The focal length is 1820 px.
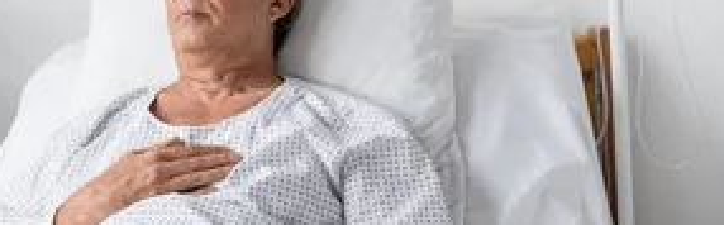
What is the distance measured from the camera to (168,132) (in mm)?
2440

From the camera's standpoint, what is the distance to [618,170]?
2.68 meters

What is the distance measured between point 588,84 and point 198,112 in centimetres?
70

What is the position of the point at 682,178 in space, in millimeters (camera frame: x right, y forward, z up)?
(524, 2959, -108)

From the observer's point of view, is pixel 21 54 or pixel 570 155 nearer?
pixel 570 155

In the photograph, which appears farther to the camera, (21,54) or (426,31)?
(21,54)

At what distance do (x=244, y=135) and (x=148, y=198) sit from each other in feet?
0.55

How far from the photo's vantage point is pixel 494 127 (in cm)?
256

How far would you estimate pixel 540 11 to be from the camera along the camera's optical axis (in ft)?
9.47

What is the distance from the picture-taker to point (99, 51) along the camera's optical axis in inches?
105

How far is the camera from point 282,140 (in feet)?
7.77

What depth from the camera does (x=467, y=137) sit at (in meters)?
2.55

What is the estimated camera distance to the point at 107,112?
252cm

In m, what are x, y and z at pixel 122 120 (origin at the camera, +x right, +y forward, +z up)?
(-0.33, 2.51, -0.01)

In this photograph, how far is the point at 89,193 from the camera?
7.68 feet

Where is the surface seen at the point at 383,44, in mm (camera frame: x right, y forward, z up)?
(30, 2533, 95)

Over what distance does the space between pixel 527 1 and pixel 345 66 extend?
0.48 m

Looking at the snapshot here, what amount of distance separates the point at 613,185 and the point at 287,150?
74 centimetres

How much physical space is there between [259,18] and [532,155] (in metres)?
0.42

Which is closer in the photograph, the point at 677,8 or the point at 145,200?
the point at 145,200

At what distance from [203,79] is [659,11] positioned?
0.79 m
